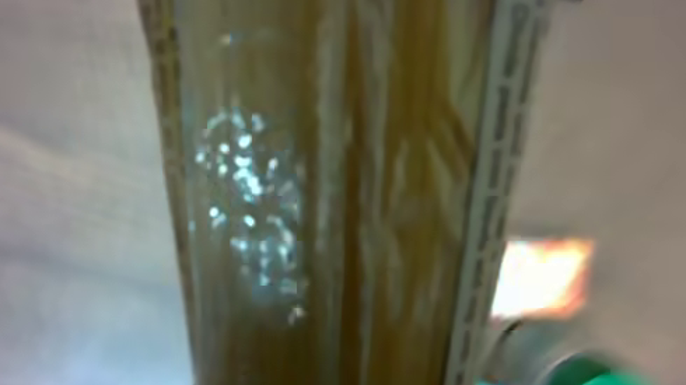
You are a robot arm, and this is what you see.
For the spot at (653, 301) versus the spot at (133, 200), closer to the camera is the spot at (133, 200).
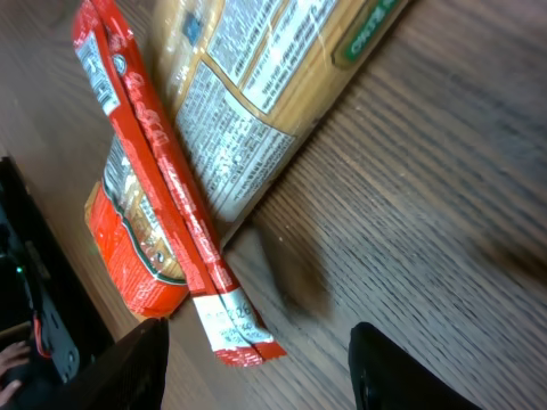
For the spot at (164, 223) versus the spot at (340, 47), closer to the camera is the spot at (340, 47).
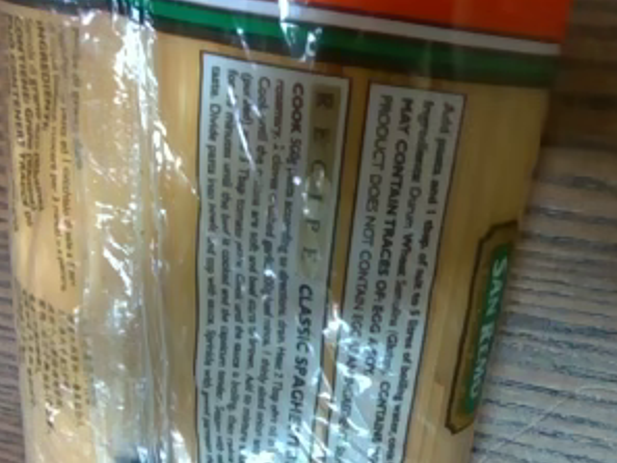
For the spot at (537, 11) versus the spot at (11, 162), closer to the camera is the spot at (537, 11).
